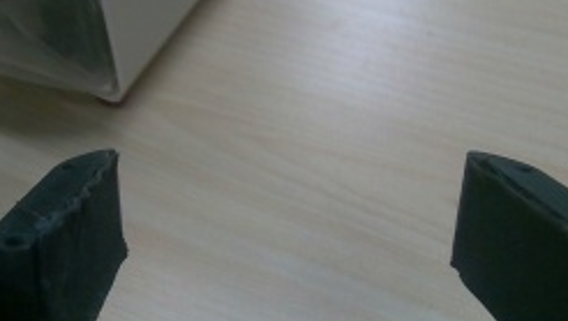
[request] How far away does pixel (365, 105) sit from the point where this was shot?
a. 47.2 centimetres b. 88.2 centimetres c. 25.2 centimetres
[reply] c.
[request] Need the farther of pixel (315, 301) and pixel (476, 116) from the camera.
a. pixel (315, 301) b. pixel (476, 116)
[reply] b.
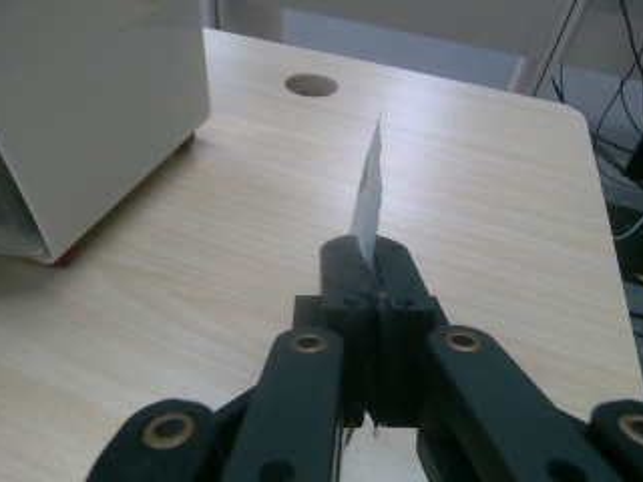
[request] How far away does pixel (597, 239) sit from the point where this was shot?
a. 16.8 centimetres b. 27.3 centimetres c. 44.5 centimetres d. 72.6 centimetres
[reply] b.
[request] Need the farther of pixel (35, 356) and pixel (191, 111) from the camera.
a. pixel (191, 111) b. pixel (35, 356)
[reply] a.
